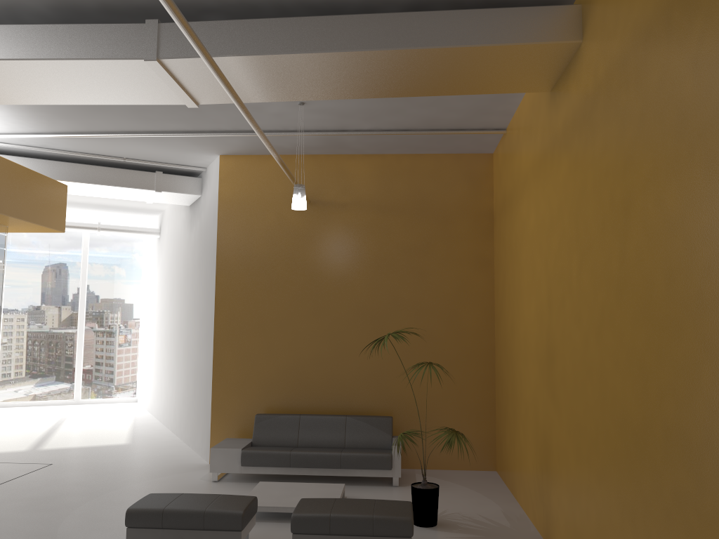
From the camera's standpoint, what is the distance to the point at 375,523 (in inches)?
199

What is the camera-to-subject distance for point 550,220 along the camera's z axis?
5.62m

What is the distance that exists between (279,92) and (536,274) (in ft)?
9.91

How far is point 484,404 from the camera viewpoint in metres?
8.70

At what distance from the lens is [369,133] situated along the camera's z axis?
8.04m

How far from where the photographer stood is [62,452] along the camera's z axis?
31.4 feet

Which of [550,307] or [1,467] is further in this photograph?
[1,467]

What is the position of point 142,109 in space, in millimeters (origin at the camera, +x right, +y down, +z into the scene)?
(-2571, -1898, 7368)

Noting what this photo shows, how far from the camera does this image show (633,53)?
11.9ft

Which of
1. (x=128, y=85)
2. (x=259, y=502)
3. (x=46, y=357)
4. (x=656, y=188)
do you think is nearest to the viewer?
(x=656, y=188)

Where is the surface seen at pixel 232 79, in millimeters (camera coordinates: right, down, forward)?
(-1078, -1606, 5265)

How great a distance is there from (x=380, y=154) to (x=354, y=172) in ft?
1.54

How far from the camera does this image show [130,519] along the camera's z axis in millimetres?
5212

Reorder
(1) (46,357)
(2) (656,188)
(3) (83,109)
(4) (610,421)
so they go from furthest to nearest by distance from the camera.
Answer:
(1) (46,357)
(3) (83,109)
(4) (610,421)
(2) (656,188)

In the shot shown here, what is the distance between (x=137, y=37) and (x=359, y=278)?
4870 millimetres

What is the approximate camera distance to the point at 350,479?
8037 millimetres

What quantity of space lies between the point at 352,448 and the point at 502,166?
4.20 m

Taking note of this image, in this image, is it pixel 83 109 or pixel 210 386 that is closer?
pixel 83 109

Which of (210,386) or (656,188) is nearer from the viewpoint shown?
(656,188)

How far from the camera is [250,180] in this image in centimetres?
923

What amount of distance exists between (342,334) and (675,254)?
620 centimetres

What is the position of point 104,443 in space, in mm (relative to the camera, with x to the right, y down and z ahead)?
(-4236, 2892, 10362)

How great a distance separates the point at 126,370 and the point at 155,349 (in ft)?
9.12
